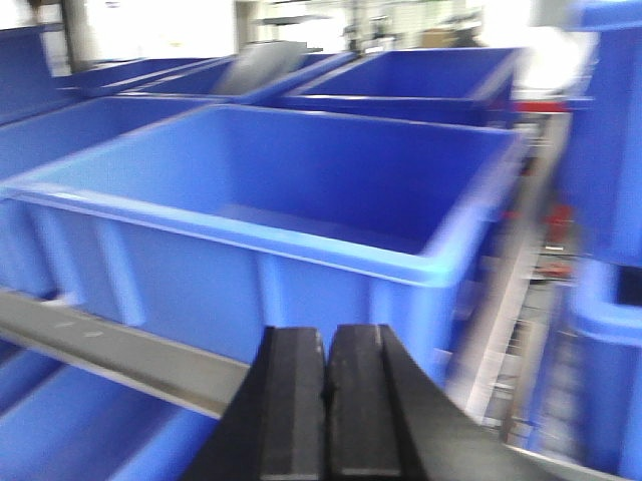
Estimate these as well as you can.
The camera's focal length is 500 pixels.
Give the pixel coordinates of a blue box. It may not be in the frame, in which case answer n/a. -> 301,180
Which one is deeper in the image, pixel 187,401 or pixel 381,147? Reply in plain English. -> Pixel 381,147, by depth.
